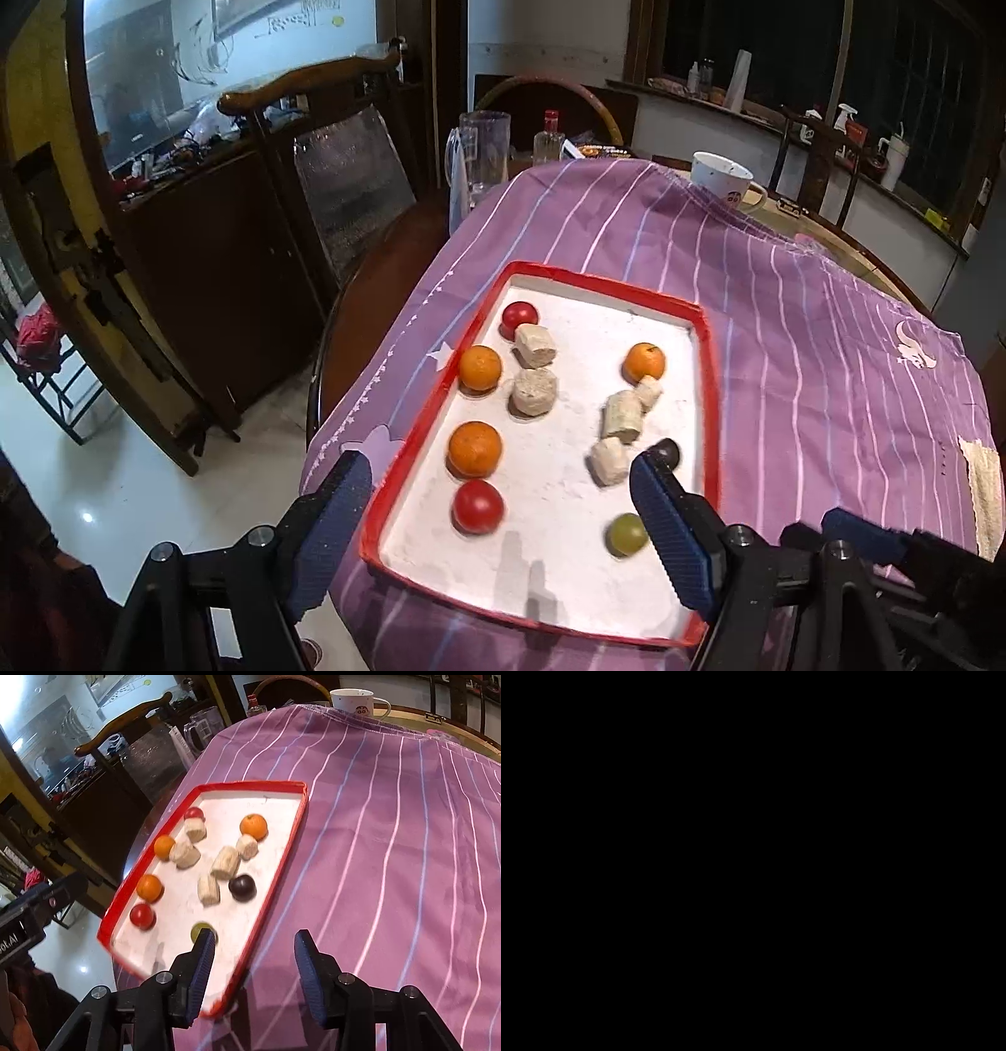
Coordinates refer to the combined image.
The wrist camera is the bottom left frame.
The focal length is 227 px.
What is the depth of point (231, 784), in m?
0.341
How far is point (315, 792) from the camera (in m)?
0.302
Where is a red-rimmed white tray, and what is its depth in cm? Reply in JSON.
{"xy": [286, 850], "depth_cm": 22.7}
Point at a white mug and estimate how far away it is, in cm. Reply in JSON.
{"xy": [358, 704], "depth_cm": 33.2}
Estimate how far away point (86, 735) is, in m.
2.518
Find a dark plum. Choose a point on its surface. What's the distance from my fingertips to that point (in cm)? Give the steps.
Where the fingertips would meet: at (254, 938), depth ≈ 12.9 cm
Dark plum: at (242, 888), depth ≈ 22.8 cm
Forward = object depth − fingertip depth = 22.8 − 12.9 = 9.9 cm
Right of the fingertips ≈ -1.2 cm
Down from the fingertips ≈ -2.4 cm
Distance = √(forward² + right² + down²) = √(9.9² + (-1.2)² + (-2.4)²) = 10.3 cm
